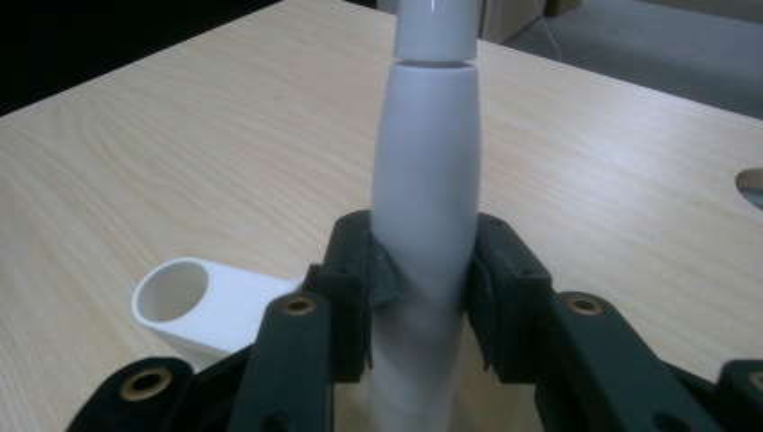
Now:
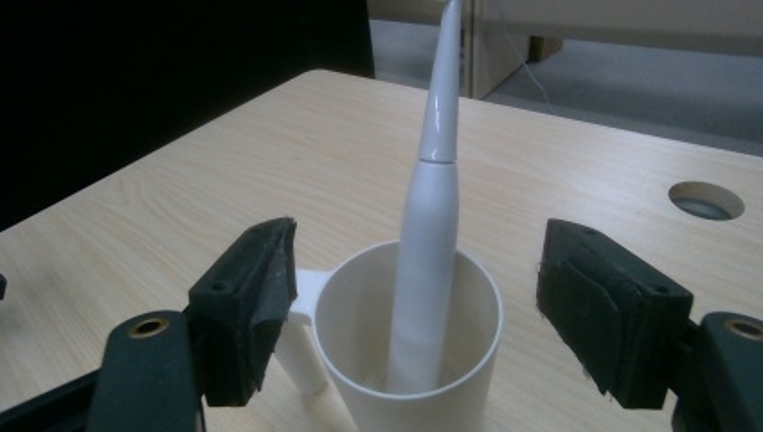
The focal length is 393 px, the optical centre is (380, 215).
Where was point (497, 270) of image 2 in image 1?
hidden
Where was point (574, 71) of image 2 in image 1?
[592, 30]
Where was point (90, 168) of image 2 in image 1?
[31, 88]
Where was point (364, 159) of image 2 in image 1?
[359, 105]
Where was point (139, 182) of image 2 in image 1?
[80, 111]
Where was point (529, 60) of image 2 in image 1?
[545, 14]
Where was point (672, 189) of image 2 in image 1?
[738, 177]
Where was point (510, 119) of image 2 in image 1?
[539, 72]
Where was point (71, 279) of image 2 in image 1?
out of view
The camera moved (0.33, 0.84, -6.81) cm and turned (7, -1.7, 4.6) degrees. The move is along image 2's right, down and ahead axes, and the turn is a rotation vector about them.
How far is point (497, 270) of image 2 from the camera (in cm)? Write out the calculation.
Match in image 1: hidden, so can't triangulate
Estimated depth ≈ 28.4 cm
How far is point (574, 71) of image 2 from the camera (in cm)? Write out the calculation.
Match in image 1: (592, 30)
Lens distortion: small
Corrected for the turn = (592, 30) rotated by (-7, 1.7, -4.6) degrees = (583, 67)
Parallax in x = 583 - 574 = 9 px, too small to triangulate
Estimated depth ≈ 184.8 cm
